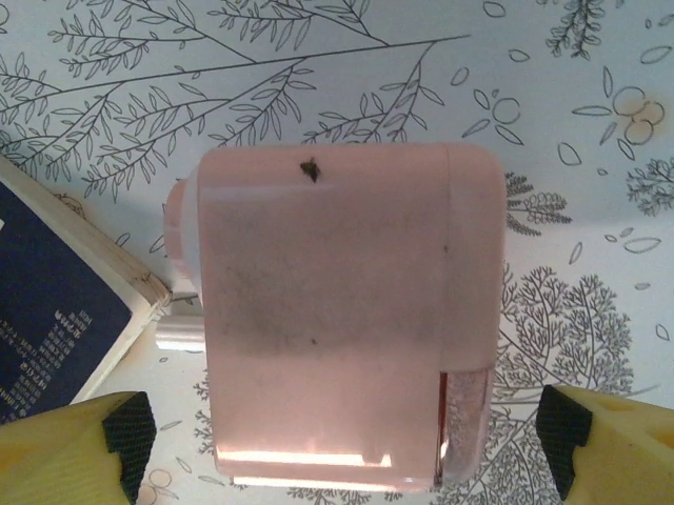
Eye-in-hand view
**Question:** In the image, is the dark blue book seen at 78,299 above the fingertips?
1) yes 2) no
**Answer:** 1) yes

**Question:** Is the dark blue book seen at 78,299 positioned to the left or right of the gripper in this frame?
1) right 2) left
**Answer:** 2) left

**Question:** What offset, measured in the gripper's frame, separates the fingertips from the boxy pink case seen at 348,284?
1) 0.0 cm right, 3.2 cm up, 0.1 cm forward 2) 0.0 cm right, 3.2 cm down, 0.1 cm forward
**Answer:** 1) 0.0 cm right, 3.2 cm up, 0.1 cm forward

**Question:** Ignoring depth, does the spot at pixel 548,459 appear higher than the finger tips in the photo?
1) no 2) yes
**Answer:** 1) no

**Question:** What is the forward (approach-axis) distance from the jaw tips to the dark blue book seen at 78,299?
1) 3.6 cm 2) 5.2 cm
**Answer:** 1) 3.6 cm

